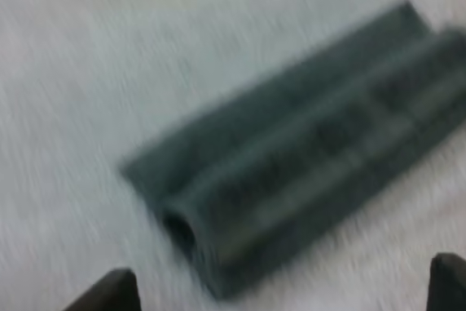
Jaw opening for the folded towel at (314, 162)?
Around 0.12 meters, I'd say.
